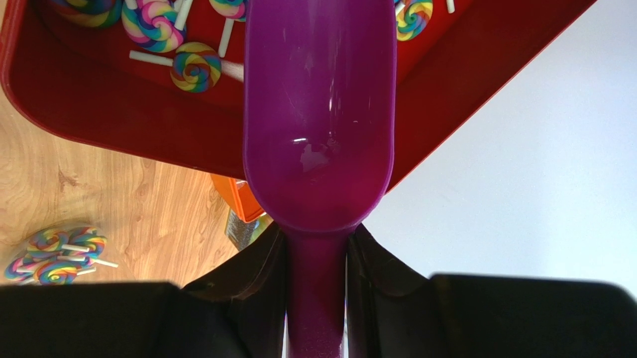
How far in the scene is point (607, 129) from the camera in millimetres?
422

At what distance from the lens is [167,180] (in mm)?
328

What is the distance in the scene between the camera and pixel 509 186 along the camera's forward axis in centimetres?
51.7

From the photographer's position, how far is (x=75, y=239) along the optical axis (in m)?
0.264

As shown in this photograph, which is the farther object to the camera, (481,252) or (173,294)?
(481,252)

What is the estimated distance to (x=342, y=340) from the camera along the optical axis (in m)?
0.126

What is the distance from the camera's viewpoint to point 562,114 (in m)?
0.443

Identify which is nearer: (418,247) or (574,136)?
(574,136)

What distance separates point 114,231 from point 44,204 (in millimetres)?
96

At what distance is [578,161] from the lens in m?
0.452

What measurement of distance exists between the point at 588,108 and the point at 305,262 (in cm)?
49.7

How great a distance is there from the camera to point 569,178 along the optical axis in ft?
1.527

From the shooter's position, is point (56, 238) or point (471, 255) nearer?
point (56, 238)

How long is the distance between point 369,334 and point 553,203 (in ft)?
1.828

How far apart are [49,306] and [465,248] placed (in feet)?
2.157

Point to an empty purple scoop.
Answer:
(318, 112)

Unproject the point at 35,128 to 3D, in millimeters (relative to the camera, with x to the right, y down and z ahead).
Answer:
(-168, -30, 191)

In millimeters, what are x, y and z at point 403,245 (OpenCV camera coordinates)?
(190, 146, 686)
